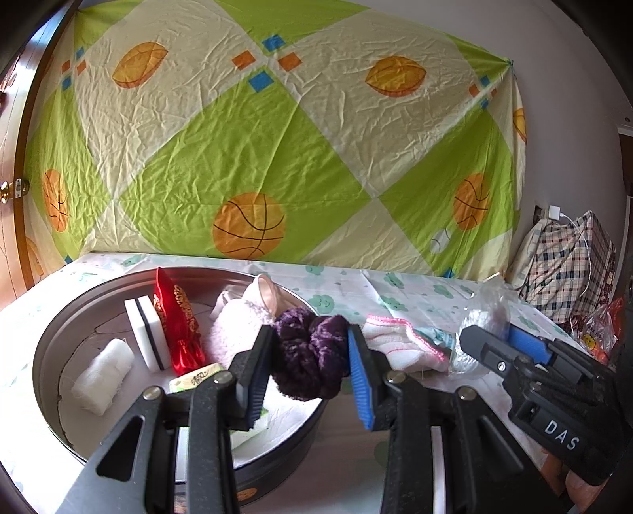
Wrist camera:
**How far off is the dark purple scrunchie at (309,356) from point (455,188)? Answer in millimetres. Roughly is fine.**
591 mm.

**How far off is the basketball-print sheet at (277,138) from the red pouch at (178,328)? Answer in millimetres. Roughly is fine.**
367 mm.

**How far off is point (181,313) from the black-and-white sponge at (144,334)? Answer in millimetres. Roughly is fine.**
42 mm.

